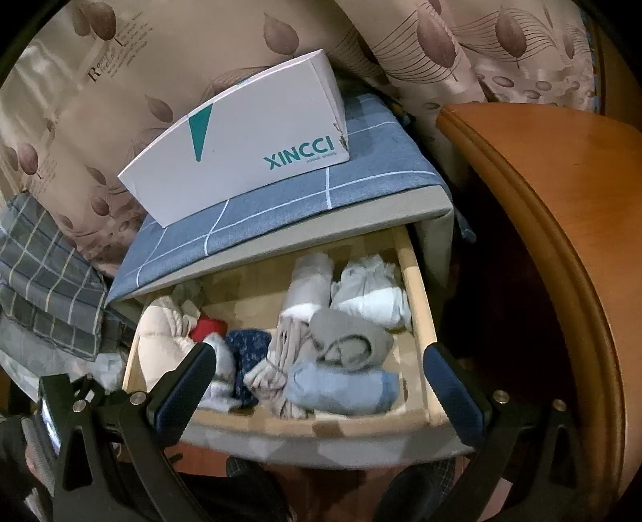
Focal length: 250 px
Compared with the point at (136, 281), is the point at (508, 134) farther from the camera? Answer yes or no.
no

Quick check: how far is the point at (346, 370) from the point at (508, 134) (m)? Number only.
0.246

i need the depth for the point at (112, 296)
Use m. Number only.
0.269

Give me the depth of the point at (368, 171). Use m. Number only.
0.201

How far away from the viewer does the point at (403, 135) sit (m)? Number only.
0.233

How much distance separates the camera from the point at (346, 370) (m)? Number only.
0.201

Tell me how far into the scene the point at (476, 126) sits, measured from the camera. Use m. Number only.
0.155

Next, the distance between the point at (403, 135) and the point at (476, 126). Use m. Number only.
0.092

